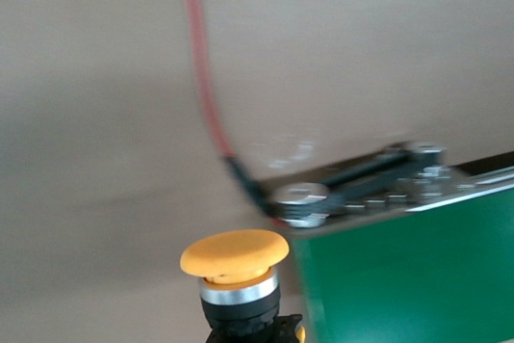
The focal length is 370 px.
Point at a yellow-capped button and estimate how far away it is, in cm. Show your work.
Pixel: (234, 257)
Edge pixels: (180, 268), (288, 246)
Size in the image = √((288 - 180)² + (268 - 246)²) = 110 px
Real size ≈ 3.9 cm
Depth = focal length × real size / size in the image = 370 × 3.9 / 110 = 13.1 cm
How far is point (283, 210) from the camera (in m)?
0.235
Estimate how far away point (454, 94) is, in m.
0.285
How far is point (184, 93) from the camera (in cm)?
25.3
